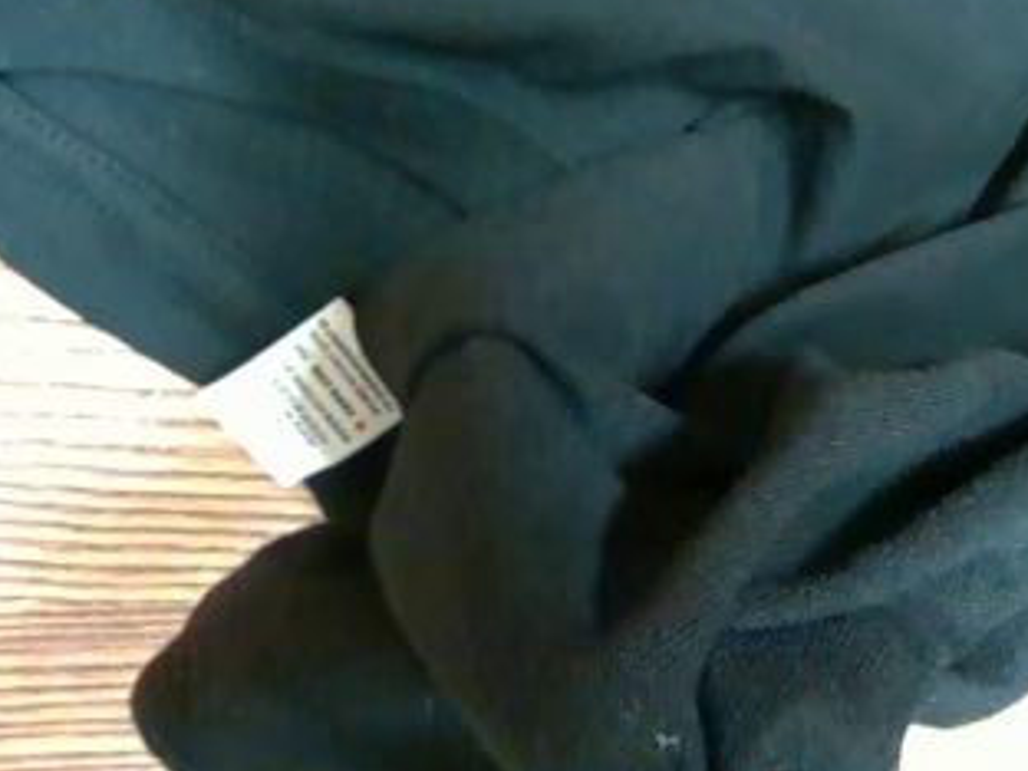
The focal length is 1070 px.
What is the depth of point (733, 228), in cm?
21.0
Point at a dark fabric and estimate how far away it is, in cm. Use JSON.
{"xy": [996, 209], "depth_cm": 22.8}
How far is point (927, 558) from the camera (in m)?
0.194
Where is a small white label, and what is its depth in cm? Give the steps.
Position in the image: (301, 406)
Edges: (245, 444), (368, 361)
Span in pixels = sqrt((368 - 245)^2 + (444 - 361)^2) = 148 px
Actual span ≈ 2.9 cm
Depth = focal length * actual span / span in pixels = 1070 * 2.9 / 148 = 21.0 cm
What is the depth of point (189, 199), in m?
0.189
